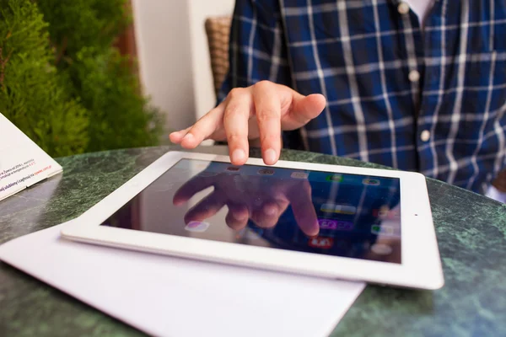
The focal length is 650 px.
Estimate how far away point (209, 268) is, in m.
0.393
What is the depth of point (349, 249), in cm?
39.2
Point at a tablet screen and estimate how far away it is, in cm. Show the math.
Pixel: (271, 210)
Opposite edges: (112, 215), (398, 217)
Span in the image = sqrt((398 - 112)^2 + (217 - 215)^2) = 286 px
Physical span ≈ 19.4 cm
Depth = focal length * physical span / span in the image = 650 * 19.4 / 286 = 44.1 cm
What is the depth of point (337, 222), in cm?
42.2
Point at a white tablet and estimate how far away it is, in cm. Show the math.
Pixel: (275, 219)
Opposite edges: (66, 226), (433, 232)
Span in the image = sqrt((433 - 66)^2 + (232 - 226)^2) = 367 px
Physical span ≈ 24.1 cm
Depth = focal length * physical span / span in the image = 650 * 24.1 / 367 = 42.7 cm
